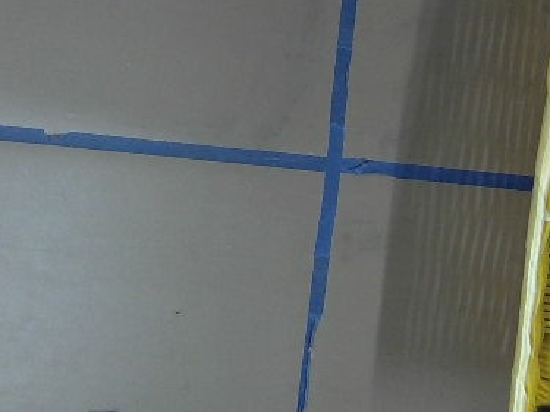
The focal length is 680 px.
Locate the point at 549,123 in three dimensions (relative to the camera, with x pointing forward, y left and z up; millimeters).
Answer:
(379, -153, 46)

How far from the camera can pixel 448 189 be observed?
0.454 m

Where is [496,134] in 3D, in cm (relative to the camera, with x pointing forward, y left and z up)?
(44.9, -14.6, 4.8)

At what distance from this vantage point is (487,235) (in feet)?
1.505

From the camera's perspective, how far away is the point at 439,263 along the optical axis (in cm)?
46.0

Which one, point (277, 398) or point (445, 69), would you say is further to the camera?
point (277, 398)

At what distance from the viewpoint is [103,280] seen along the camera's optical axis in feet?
1.497

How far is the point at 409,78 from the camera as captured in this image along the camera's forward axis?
44.2 centimetres

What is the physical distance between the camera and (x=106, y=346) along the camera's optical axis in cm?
46.3

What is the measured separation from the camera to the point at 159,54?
43.6 cm

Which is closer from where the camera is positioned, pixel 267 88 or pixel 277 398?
pixel 267 88

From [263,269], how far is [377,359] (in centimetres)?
10.0

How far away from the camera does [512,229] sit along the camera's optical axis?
45.9 cm

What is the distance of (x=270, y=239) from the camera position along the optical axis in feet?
1.493

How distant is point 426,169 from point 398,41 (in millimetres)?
86

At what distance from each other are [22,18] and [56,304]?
189 mm

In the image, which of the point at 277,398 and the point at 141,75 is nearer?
the point at 141,75

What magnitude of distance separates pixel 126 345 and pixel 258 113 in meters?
0.180

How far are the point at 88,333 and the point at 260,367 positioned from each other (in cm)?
11.8

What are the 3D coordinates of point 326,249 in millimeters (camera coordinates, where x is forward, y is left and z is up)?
(457, -34, -29)

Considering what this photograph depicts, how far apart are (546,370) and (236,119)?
26.4 centimetres
